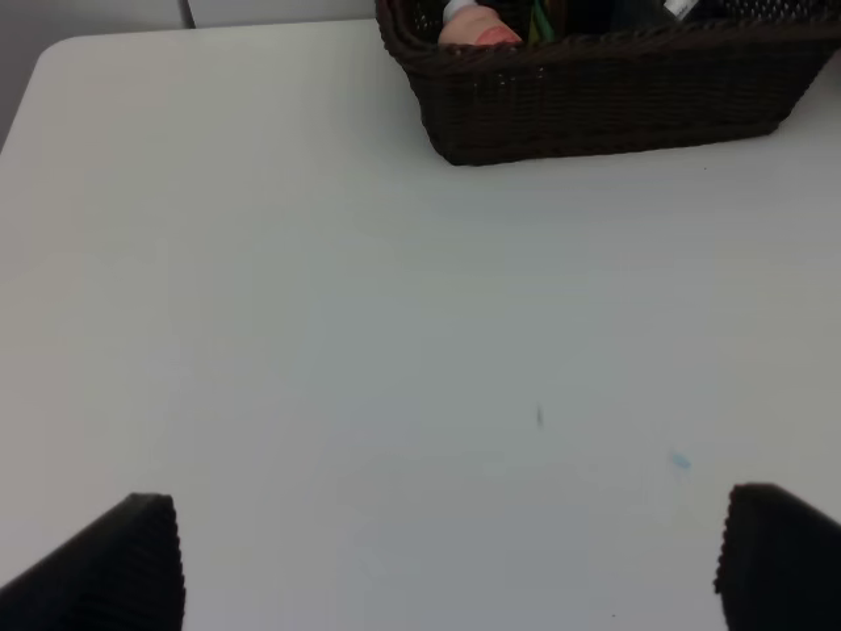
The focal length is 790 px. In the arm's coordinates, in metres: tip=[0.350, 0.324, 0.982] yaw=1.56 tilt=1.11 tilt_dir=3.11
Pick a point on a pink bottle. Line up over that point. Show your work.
Pink bottle: pixel (477, 23)
Going straight down, the gripper lands: below the image
Offset right in the image ≈ 0.036 m
Offset up in the image ≈ 0.398 m
Image right, in the arm's axes = (cos(yaw), sin(yaw)) = (cos(1.56), sin(1.56)) = (0.011, 1.000)
Image up, in the arm's axes = (-sin(yaw), cos(yaw)) = (-1.000, 0.011)
Move = offset right * image right + offset up * image up = 0.036 * (0.011, 1.000) + 0.398 * (-1.000, 0.011) = (-0.398, 0.040) m
Target = tip + move = (0.350, 0.324) + (-0.398, 0.040) = (-0.048, 0.364) m
Distance to move = sqrt((-0.398)^2 + 0.040^2) = 0.400 m
Lined up already (within 0.02 m)? 0.400 >= 0.02, so no
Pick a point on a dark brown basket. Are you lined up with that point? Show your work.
Dark brown basket: pixel (603, 99)
Going straight down, the gripper lands: below the image
Offset right in the image ≈ 0.108 m
Offset up in the image ≈ 0.343 m
Image right, in the arm's axes = (cos(yaw), sin(yaw)) = (cos(1.56), sin(1.56)) = (0.011, 1.000)
Image up, in the arm's axes = (-sin(yaw), cos(yaw)) = (-1.000, 0.011)
Move = offset right * image right + offset up * image up = 0.108 * (0.011, 1.000) + 0.343 * (-1.000, 0.011) = (-0.342, 0.112) m
Target = tip + move = (0.350, 0.324) + (-0.342, 0.112) = (0.008, 0.436) m
Distance to move = sqrt((-0.342)^2 + 0.112^2) = 0.360 m
Lined up (within 0.02 m)? 0.360 >= 0.02, so no
